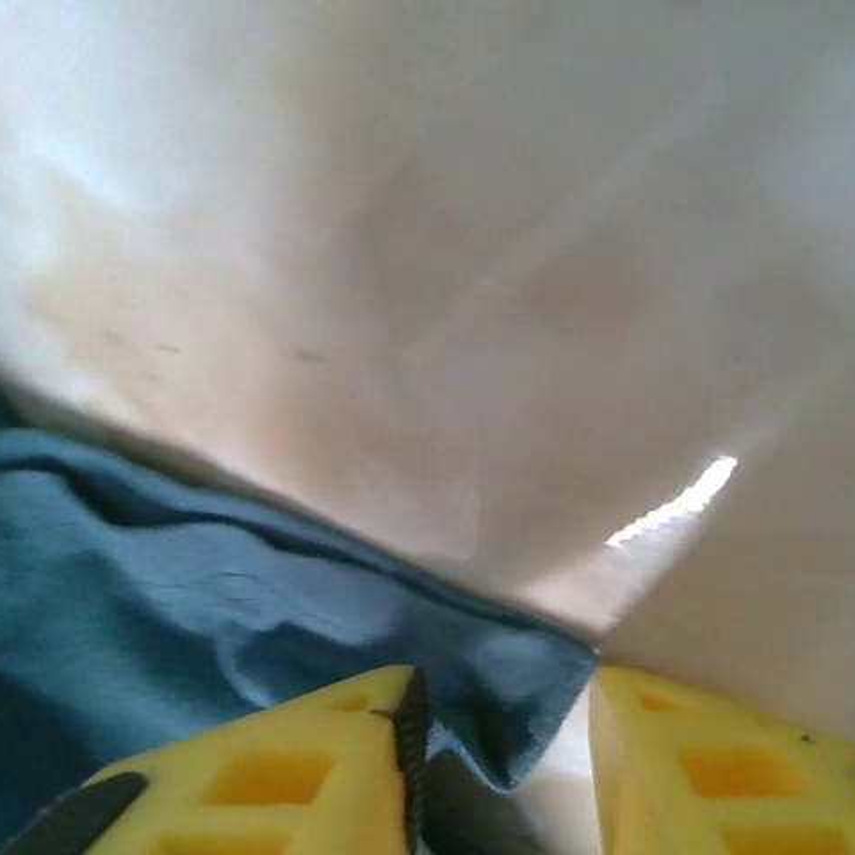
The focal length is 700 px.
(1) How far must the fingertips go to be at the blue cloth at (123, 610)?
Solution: 70 mm.
